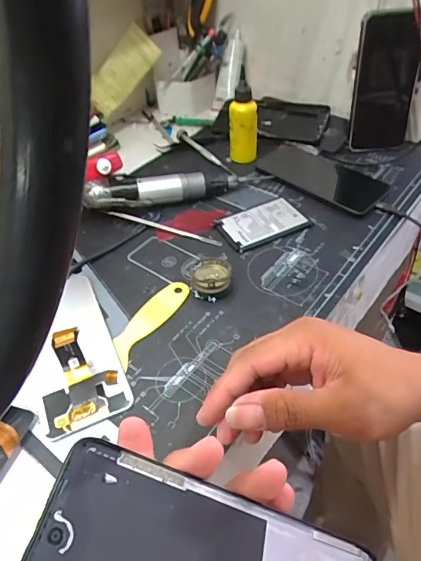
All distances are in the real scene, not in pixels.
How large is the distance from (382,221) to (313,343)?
0.905ft

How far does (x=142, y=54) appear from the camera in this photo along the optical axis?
56.7cm

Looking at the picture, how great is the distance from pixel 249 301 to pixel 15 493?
0.24 metres

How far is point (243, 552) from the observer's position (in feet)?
0.61

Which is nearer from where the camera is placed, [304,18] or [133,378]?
[133,378]

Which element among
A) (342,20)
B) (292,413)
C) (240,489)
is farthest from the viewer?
(342,20)

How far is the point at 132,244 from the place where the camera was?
47.5cm

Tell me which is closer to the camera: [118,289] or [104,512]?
[104,512]

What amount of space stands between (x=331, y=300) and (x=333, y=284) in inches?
0.89

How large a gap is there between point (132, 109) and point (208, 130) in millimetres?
142

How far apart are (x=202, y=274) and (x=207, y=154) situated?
0.23 m

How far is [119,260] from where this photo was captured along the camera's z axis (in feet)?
1.51

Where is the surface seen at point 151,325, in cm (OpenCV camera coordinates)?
(-5.4, 4.1, 38.8)

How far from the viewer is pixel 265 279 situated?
1.403ft

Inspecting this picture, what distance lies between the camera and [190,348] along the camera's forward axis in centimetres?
37.5

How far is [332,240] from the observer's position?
0.46m

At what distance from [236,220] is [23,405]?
0.940 feet

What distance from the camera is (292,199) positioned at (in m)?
0.51

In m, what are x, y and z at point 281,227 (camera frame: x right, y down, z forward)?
(0.080, -0.059, 0.475)

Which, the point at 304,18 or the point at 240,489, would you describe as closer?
the point at 240,489

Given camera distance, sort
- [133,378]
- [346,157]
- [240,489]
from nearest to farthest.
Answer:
[240,489] → [133,378] → [346,157]

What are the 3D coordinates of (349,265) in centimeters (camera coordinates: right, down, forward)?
(14.3, -1.5, 43.5)

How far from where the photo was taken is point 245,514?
19.4 cm
